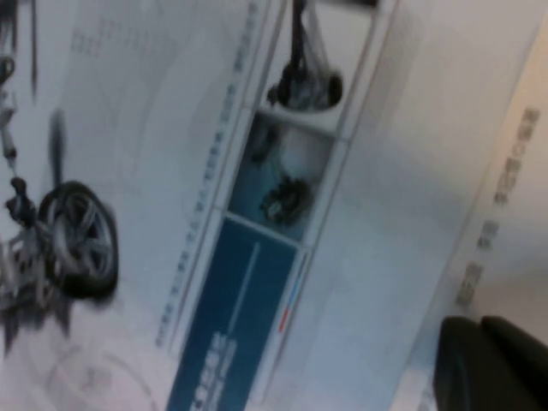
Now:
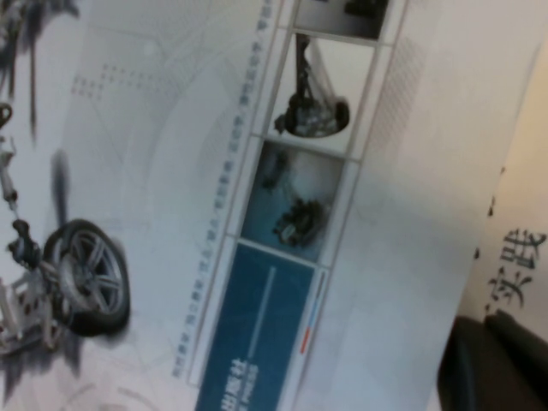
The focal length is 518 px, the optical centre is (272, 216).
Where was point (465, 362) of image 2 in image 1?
on the gripper
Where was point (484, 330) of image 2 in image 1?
on the gripper
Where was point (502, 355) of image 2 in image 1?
on the gripper
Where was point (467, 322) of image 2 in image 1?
on the gripper
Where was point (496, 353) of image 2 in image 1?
on the gripper
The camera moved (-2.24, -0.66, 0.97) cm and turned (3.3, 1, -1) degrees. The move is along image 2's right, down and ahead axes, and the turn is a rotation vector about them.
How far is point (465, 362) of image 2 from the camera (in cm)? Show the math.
Match in image 1: it moves with the camera, so can't triangulate
Depth by eye ≈ 9.9 cm
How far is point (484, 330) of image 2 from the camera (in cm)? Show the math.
Match in image 1: it moves with the camera, so can't triangulate
Depth by eye ≈ 10.6 cm
